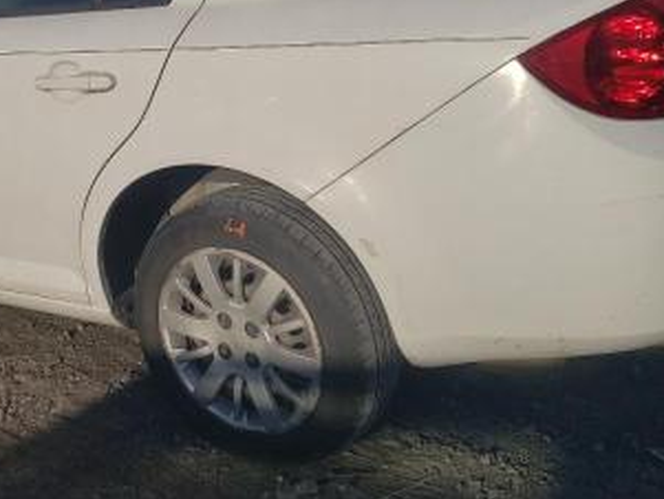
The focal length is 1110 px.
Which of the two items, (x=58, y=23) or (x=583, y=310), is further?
(x=58, y=23)

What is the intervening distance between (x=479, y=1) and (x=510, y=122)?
0.28m

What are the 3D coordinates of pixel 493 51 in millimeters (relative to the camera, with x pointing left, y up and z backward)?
(-325, 401, -2276)

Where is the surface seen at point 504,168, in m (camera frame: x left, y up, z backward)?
(-0.35, 0.17, -2.31)

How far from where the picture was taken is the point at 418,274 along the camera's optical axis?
8.10 feet

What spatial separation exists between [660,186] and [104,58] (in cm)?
135

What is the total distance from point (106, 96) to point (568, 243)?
1176 mm

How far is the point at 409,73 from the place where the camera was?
92.4 inches

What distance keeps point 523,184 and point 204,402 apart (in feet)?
3.58

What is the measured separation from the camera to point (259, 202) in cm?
261

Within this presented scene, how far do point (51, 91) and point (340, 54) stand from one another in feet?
2.79

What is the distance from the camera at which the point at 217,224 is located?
8.72ft

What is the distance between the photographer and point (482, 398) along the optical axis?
126 inches

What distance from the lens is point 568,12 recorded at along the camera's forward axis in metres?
2.26

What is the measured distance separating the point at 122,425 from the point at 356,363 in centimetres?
87

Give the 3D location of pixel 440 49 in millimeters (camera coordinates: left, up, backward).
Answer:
(-224, 415, -2319)

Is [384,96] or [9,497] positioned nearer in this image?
[384,96]

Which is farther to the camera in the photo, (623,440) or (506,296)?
(623,440)

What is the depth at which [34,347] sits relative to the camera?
145 inches

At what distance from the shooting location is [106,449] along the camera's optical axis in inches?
119

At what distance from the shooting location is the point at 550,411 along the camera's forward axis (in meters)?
3.10
